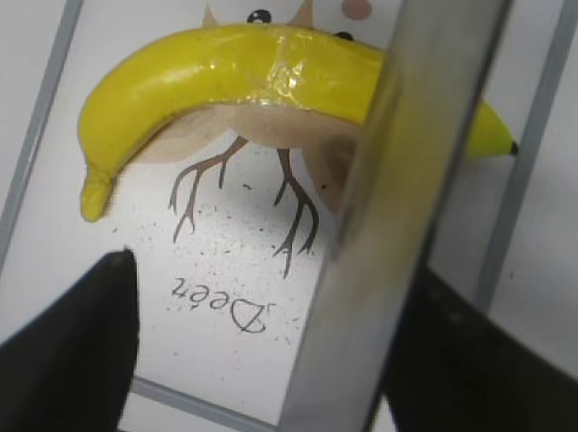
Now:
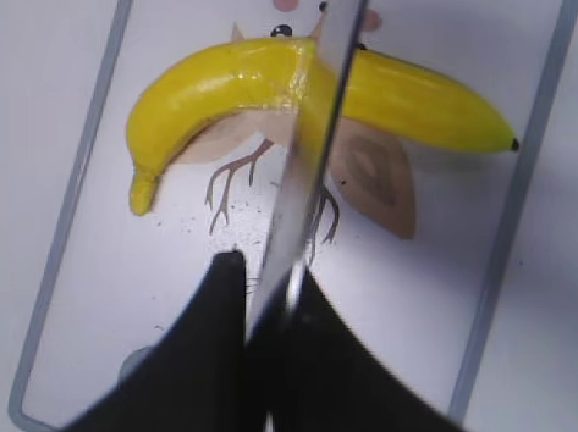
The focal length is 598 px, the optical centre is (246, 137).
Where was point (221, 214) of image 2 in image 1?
[187, 219]
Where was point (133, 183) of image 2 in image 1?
[85, 185]
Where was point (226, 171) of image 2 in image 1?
[193, 172]
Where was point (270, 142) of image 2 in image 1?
[244, 140]
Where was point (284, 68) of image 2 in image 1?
[262, 59]
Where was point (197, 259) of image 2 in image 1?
[158, 269]
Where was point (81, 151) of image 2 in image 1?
[27, 147]
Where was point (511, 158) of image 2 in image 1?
[508, 162]
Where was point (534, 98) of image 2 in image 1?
[533, 98]
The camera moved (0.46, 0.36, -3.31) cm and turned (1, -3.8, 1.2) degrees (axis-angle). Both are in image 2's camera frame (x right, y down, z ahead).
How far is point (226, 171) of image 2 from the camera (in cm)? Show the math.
Same point in image 1: (193, 172)
Lens distortion: small
Without the rotation = (193, 172) rotated by (-1, 3.8, -1.2) degrees = (234, 183)
Parallax in y = 183 - 171 = 12 px
Pixels from centre = 183 - 137 = 46 px
Depth = (focal length × move down - pixels from centre × move ahead) / parallax = (598 × 0.36 - 46 × (-3.31)) / 12 = (215.28 - (-152.26)) / 12 = 367.54 / 12 = 30.6 cm
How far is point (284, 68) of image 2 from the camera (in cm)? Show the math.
Same point in image 1: (262, 59)
Lens distortion: small
Without the rotation = (262, 59) rotated by (-1, 3.8, -1.2) degrees = (300, 69)
Parallax in x = 300 - 284 = 16 px
Pixels from centre = 300 - 246 = 54 px
Depth = (focal length × move right - pixels from centre × move ahead) / parallax = (598 × 0.46 - 54 × (-3.31)) / 16 = (275.08 - (-178.74)) / 16 = 453.82 / 16 = 28.4 cm
